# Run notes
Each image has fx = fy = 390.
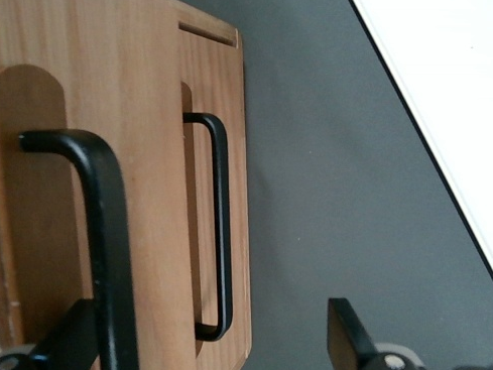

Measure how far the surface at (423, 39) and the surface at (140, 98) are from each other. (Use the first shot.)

About 24.3 cm apart.

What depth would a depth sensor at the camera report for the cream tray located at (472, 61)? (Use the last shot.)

That's 31.0 cm.

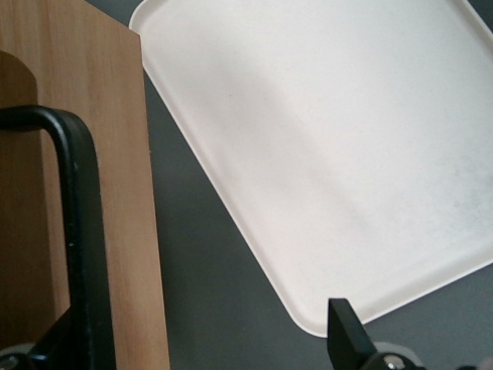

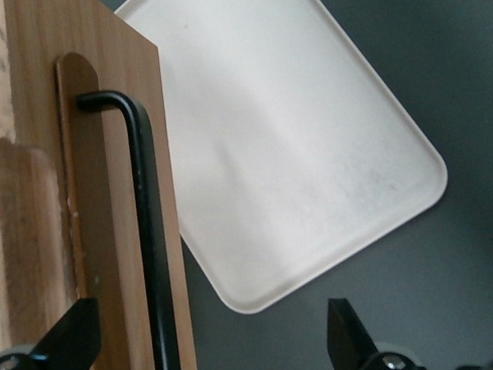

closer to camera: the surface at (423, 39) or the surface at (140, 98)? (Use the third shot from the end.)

The surface at (140, 98) sits closer.

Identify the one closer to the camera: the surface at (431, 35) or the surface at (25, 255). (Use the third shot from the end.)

The surface at (25, 255), I think.

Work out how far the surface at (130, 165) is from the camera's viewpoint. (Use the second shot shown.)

Estimated at 20.9 cm.

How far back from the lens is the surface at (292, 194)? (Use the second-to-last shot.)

37.3 cm.

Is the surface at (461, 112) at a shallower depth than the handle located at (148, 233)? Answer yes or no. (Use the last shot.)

No

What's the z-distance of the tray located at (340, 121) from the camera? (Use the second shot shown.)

I'd say 35.7 cm.

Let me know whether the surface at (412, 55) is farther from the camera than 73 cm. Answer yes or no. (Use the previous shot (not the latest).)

No

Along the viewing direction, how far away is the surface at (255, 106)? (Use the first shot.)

I'd estimate 38.5 cm.

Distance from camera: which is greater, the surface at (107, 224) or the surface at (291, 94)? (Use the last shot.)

The surface at (291, 94) lies farther out.

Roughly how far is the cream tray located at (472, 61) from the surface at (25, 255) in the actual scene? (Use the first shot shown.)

About 33.5 cm.

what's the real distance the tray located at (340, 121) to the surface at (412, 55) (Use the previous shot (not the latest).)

Just about 8.2 cm.

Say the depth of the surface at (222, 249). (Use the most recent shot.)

Depth: 44.0 cm.

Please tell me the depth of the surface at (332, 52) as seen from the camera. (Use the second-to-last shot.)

Close to 35.4 cm.

